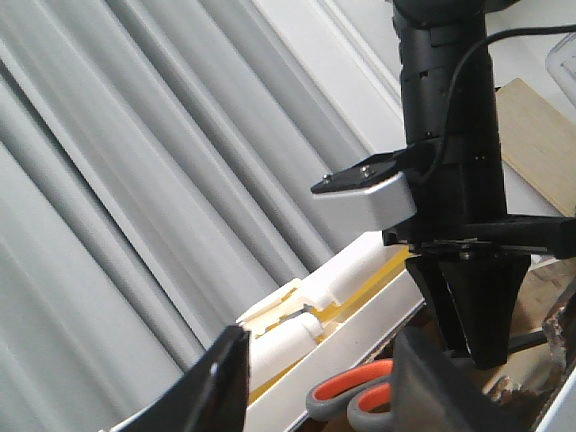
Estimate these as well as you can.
To line the gripper up with the scissors, it should move 2.3 centimeters to the right and 11.4 centimeters down.
Moving straight along its axis, the tool tip reaches the level of the scissors after 12.8 centimeters.
